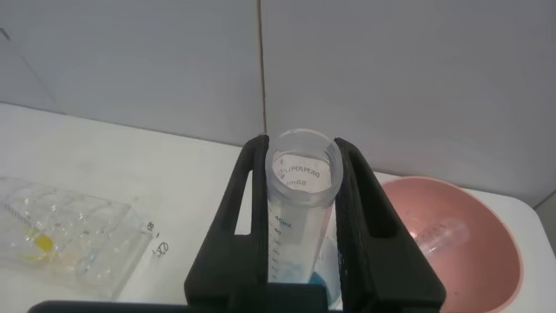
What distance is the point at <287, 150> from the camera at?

11.6 centimeters

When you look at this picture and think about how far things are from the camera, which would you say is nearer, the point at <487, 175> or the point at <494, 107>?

the point at <494, 107>

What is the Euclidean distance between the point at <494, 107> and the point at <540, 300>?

21.7 centimeters

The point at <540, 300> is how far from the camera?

30.7 centimeters

